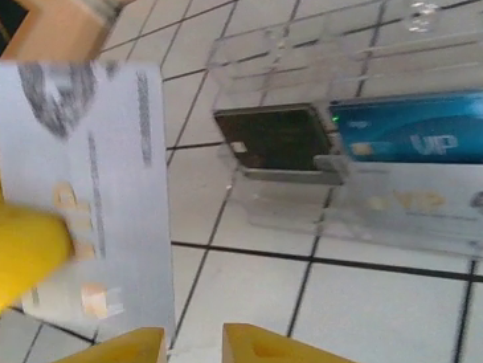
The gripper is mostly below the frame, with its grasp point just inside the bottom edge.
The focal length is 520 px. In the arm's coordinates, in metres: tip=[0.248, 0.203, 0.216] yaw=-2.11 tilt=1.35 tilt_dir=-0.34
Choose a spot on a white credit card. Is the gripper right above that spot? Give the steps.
White credit card: at (77, 127)
Going straight down, the gripper lands: below the picture
Offset right in the picture ~ -0.025 m
Offset up in the picture ~ 0.068 m
Picture right, in the arm's axes = (cos(yaw), sin(yaw)) = (cos(-2.11), sin(-2.11)) = (-0.513, -0.858)
Picture up, in the arm's axes = (-sin(yaw), cos(yaw)) = (0.858, -0.513)
Move = offset right * picture right + offset up * picture up = -0.025 * (-0.513, -0.858) + 0.068 * (0.858, -0.513) = (0.071, -0.013) m
Goal = tip + move = (0.248, 0.203) + (0.071, -0.013) = (0.319, 0.190) m
Distance to move = sqrt(0.071**2 + (-0.013)**2) = 0.072 m
Lined up (within 0.02 m)? 0.072 >= 0.02, so no
